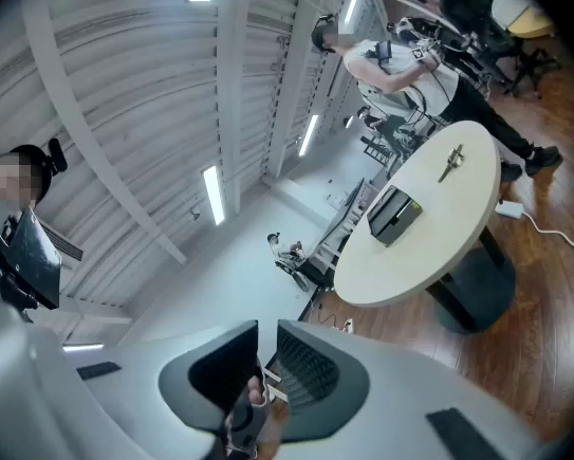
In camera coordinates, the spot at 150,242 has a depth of 203.7 cm.
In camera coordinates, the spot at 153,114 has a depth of 111.2 cm.
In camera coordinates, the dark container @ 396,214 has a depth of 50.4 cm.
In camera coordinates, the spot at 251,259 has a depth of 329.8 cm.
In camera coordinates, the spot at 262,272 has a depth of 323.9 cm.
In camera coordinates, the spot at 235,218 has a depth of 364.2 cm.
